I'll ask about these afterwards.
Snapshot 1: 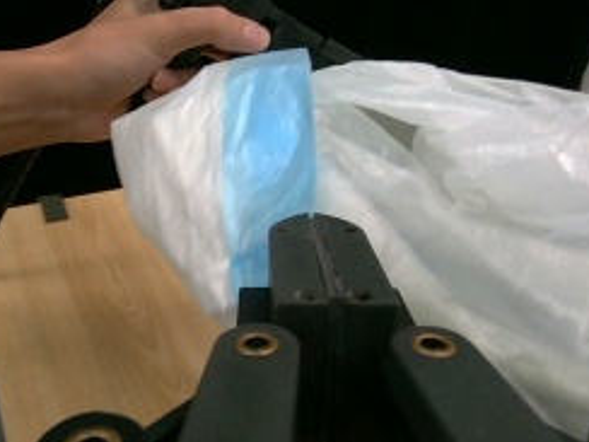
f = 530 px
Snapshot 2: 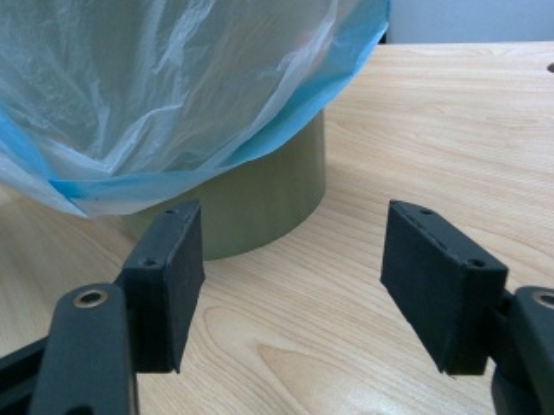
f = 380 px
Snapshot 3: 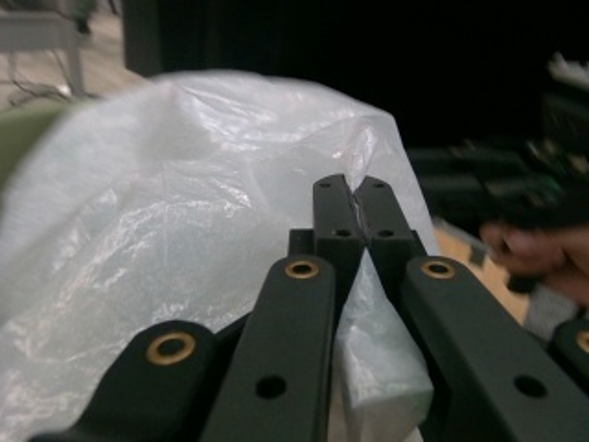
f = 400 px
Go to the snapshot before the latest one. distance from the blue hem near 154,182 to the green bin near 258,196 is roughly 7 cm
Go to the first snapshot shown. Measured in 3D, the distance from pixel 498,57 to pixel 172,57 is 149 cm.
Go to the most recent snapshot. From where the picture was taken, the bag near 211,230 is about 15 cm away.
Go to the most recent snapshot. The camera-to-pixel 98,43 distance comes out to 266 cm.
